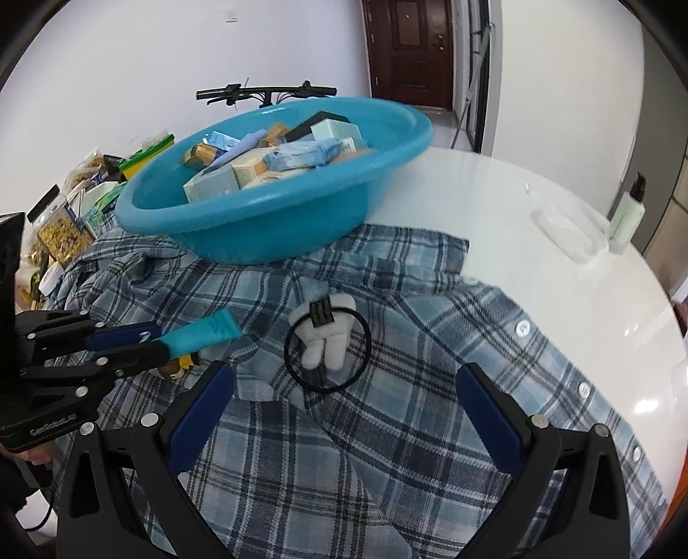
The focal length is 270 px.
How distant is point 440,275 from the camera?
0.20 m

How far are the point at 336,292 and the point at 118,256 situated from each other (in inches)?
11.31

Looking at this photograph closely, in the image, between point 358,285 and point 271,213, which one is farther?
point 358,285

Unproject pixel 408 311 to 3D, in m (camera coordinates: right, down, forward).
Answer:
(0.048, 0.018, 0.186)

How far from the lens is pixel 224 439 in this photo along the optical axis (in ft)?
0.46

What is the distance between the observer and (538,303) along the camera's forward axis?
18.0 centimetres

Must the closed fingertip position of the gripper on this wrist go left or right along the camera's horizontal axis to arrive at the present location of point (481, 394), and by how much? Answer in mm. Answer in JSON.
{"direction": "right", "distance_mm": 50}

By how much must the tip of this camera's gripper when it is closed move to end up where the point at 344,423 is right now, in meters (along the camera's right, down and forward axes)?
(0.000, 0.044, 0.013)

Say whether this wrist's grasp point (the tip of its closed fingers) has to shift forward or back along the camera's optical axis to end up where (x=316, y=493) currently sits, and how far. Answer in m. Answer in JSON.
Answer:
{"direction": "back", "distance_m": 0.020}

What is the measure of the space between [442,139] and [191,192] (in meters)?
2.71

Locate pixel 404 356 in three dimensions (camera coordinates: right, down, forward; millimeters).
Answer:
(40, 44, 162)

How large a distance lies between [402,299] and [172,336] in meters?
0.17

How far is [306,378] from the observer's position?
0.534 ft

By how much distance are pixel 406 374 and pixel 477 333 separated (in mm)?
61

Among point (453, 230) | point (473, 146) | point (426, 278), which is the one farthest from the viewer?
point (473, 146)

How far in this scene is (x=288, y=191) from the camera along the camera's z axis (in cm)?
13.0

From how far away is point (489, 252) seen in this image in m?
0.22

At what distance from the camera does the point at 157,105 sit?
0.61 meters

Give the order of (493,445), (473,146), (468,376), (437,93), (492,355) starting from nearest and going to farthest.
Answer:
1. (493,445)
2. (468,376)
3. (492,355)
4. (473,146)
5. (437,93)

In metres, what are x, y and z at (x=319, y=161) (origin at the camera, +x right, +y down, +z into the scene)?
(-0.024, -0.131, 0.253)

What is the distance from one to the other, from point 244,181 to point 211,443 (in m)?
0.26

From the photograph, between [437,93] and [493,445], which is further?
[437,93]

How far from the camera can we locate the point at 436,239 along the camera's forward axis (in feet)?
0.76

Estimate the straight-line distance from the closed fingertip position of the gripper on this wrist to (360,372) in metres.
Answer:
0.03

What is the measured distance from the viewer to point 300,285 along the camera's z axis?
0.21m

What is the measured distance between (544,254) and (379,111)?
0.26 m

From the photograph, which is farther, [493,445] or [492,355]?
[492,355]
